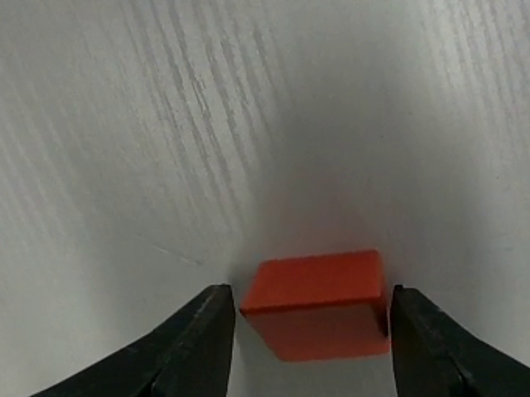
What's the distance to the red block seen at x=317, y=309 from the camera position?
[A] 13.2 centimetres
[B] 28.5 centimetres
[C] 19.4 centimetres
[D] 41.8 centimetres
A
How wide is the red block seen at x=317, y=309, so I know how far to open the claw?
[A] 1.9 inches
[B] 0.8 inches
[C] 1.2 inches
C
